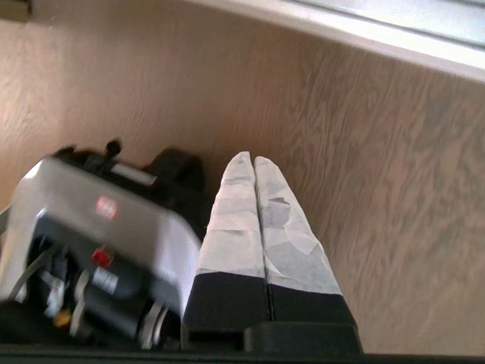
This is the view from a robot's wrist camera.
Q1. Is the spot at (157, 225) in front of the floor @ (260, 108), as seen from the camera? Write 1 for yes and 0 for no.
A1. 1

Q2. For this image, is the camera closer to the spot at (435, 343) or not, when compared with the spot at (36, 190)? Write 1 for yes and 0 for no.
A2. 0

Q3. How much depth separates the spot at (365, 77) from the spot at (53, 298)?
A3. ~0.090 metres.

